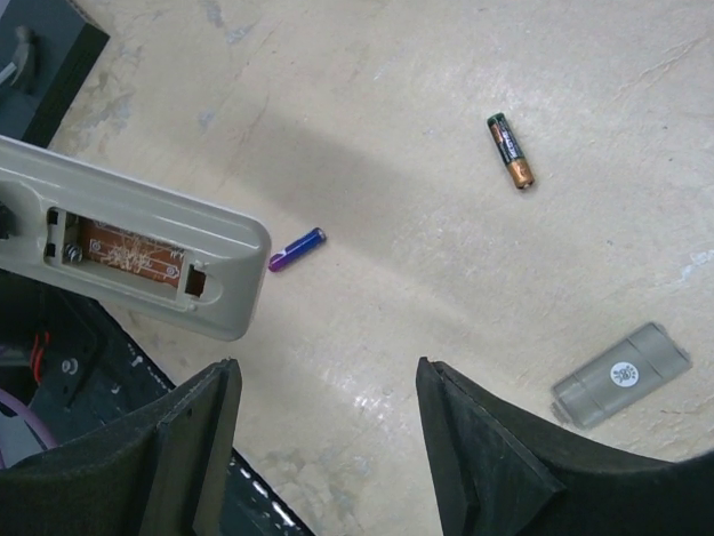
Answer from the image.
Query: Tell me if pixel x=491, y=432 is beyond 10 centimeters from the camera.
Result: no
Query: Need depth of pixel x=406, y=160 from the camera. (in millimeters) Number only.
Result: 299
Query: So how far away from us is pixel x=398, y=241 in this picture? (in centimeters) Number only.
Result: 29.4
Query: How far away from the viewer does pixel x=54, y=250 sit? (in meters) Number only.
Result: 0.175
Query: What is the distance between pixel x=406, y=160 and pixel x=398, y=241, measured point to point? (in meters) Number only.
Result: 0.049
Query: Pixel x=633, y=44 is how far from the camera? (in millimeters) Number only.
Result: 252
